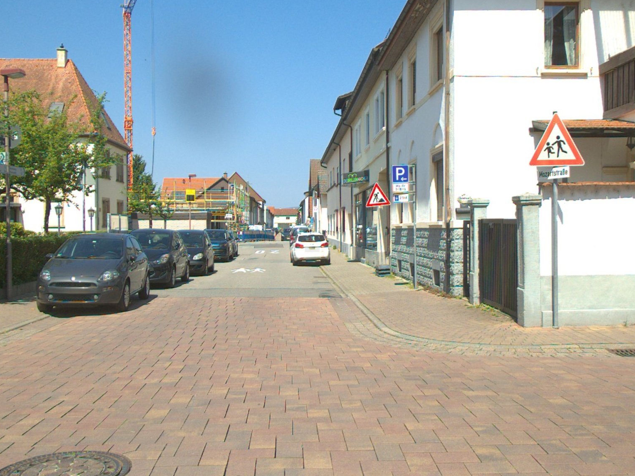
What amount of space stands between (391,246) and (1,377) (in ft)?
55.2

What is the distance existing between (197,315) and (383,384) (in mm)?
6744

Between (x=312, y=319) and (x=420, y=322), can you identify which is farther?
(x=312, y=319)

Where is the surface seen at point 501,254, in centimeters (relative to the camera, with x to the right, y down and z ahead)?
(323, 28, 1187)

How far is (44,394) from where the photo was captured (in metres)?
6.39

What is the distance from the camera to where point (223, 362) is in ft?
25.6

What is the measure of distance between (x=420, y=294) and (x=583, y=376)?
29.4ft

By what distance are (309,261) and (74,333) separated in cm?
2178

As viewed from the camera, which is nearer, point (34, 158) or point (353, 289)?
point (353, 289)

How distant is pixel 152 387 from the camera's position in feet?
21.6

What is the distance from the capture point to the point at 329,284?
20.3 m

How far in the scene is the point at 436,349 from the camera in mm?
8841

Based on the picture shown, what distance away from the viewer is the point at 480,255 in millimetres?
12762

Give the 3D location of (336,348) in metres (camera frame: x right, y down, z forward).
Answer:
(0.25, 1.38, 8.85)

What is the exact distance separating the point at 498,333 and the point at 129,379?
204 inches

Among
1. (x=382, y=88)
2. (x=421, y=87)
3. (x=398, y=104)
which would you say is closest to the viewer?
(x=421, y=87)

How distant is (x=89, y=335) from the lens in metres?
10.5

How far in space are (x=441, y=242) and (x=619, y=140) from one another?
4267 millimetres

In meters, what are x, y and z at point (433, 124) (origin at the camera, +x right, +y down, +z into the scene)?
(2.80, -2.60, 16.30)

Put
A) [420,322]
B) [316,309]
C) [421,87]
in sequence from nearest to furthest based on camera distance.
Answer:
[420,322] < [316,309] < [421,87]

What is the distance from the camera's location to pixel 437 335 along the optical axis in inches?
381

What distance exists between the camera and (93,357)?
27.8 ft

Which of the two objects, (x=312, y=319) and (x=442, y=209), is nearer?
(x=312, y=319)
